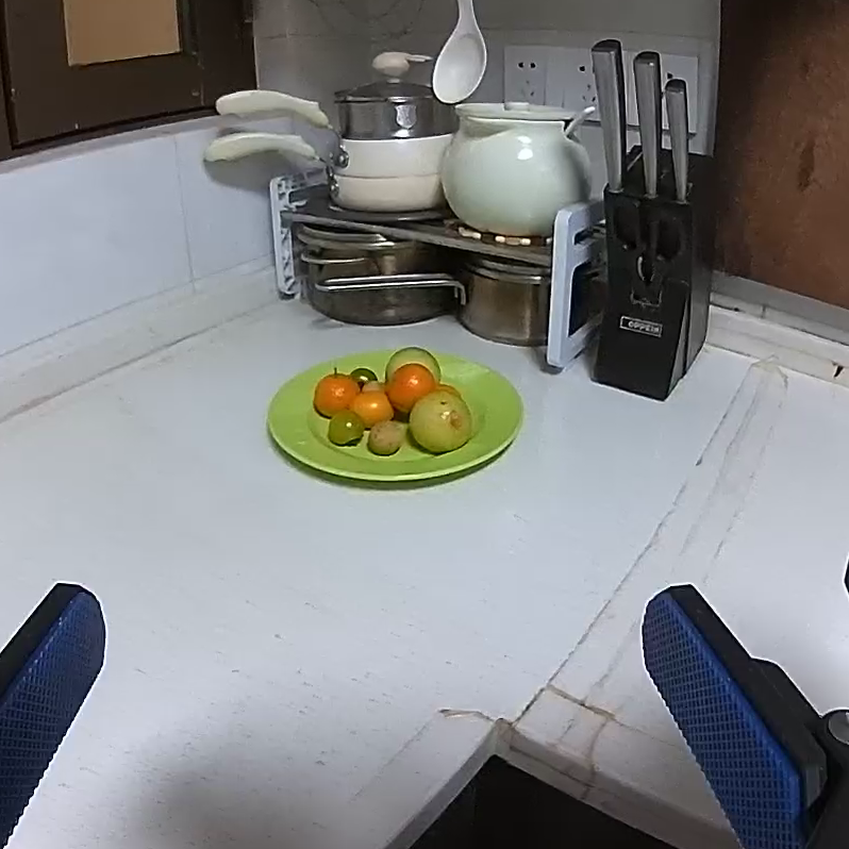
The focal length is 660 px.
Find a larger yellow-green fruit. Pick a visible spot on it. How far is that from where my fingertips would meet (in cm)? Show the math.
Where the fingertips would meet: pixel (372, 573), depth ≈ 13.1 cm
Larger yellow-green fruit: pixel (440, 421), depth ≈ 50.1 cm
Ahead = object depth − fingertip depth = 50.1 − 13.1 = 37.0 cm
Right of the fingertips ≈ 5.2 cm
Down from the fingertips ≈ -2.0 cm
Total distance = √(ahead² + right² + down²) = √(37.0² + 5.2² + (-2.0)²) = 37.4 cm
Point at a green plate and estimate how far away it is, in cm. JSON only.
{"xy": [494, 439], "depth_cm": 52.1}
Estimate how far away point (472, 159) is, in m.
0.607
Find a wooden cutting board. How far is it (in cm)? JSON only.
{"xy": [834, 129], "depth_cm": 50.0}
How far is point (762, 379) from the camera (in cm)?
62.9
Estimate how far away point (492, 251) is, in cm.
63.1
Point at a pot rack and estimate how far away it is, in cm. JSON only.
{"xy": [435, 235], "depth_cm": 66.8}
